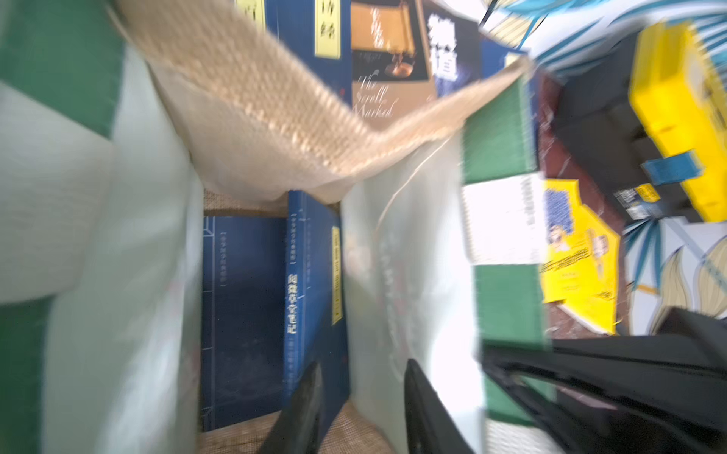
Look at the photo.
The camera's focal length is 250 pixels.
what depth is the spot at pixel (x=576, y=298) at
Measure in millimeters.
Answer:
485 millimeters
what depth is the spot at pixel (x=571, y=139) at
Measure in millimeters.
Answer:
522 millimeters
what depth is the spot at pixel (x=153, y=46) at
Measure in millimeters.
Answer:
71 millimeters
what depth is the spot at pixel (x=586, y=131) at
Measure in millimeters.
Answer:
491 millimeters
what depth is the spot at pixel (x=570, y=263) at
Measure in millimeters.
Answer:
481 millimeters
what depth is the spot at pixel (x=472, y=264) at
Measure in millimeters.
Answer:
132 millimeters
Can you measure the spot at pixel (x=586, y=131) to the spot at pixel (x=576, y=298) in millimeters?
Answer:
302 millimeters
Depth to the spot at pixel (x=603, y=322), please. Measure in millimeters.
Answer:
514 millimeters
